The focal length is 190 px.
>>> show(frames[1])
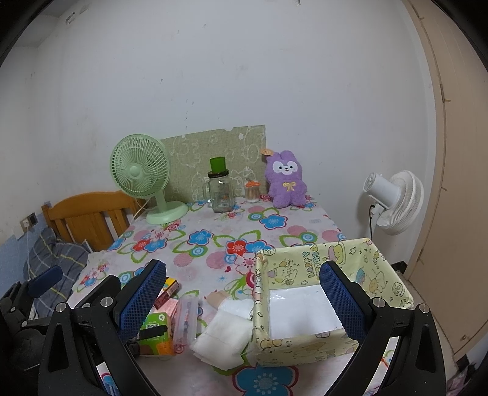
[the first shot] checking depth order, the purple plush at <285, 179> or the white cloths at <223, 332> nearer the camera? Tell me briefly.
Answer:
Going with the white cloths.
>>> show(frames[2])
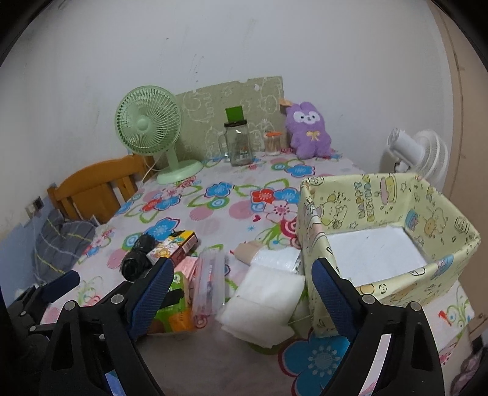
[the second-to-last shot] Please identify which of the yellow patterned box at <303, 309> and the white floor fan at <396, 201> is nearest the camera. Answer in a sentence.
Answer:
Pretty sure it's the yellow patterned box.
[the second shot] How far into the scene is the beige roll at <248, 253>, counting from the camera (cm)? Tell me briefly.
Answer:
Roughly 24.7cm.
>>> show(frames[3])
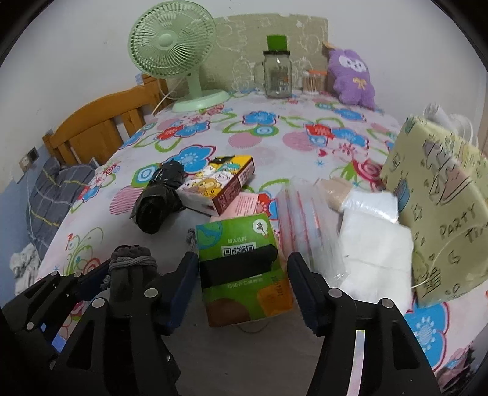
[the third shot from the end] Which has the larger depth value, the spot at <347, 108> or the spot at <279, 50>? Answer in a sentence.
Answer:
The farther one is the spot at <347, 108>.
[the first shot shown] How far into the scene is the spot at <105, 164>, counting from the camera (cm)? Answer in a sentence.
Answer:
The spot at <105, 164> sits about 70.8cm away.
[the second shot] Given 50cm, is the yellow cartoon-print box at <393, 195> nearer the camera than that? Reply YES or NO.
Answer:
YES.
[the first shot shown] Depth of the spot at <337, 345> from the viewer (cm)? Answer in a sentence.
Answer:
It's 14.5cm away.
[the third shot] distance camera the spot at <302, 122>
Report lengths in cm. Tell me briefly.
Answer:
About 31.7cm.
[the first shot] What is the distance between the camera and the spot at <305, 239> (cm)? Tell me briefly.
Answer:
Roughly 45.5cm from the viewpoint.
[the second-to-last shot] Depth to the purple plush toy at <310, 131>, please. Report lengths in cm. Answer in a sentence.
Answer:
It's roughly 52.5cm from the lens.
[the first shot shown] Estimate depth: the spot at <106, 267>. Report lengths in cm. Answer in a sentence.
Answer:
Its depth is about 40.3cm.
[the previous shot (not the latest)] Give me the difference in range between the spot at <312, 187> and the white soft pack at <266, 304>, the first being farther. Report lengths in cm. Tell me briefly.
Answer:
Roughly 4.2cm.
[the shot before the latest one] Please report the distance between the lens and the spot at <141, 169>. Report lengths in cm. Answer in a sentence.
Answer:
It's 70.2cm away.
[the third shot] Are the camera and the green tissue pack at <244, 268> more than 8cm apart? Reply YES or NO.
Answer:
YES.
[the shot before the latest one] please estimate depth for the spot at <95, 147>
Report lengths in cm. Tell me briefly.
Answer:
Approximately 67.5cm.
